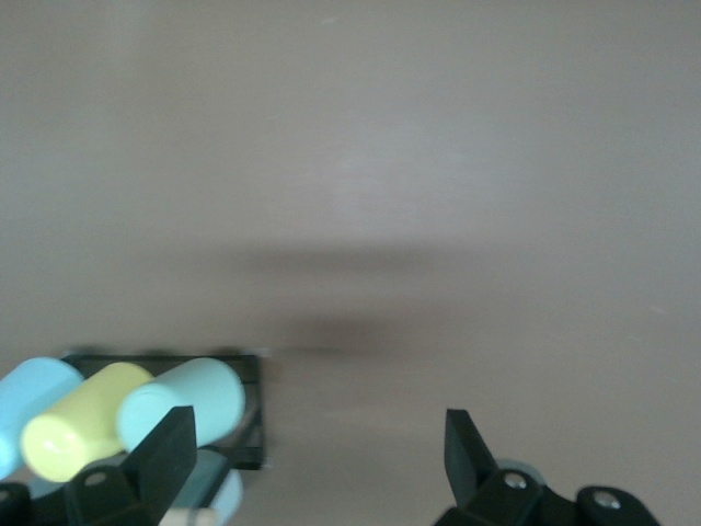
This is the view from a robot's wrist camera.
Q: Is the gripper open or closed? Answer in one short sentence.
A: The gripper is open.
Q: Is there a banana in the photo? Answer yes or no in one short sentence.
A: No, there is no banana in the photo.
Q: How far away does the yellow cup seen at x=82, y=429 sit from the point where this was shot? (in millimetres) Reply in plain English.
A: The yellow cup seen at x=82, y=429 lies at roughly 321 millimeters from the camera.
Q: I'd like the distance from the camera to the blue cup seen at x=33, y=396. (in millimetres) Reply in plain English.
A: The picture puts the blue cup seen at x=33, y=396 at a depth of 351 millimeters.
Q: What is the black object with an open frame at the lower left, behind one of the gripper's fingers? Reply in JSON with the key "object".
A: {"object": "rack"}
